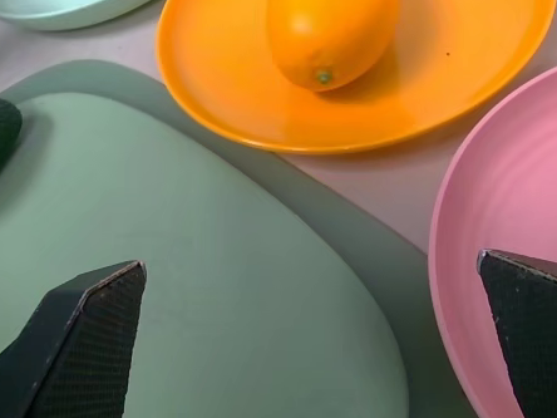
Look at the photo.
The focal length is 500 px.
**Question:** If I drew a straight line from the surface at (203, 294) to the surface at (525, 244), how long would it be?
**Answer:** Approximately 12.2 cm.

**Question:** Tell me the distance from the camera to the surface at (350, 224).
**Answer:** Approximately 20.4 cm.

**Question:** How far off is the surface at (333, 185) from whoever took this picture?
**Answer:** Approximately 21.7 cm.

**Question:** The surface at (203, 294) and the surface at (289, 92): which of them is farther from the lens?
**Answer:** The surface at (289, 92).

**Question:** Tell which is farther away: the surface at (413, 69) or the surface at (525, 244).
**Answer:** The surface at (413, 69).

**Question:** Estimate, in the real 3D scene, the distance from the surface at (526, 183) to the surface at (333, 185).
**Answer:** Approximately 7.5 cm.

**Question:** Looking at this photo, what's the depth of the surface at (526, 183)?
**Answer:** Approximately 18.8 cm.

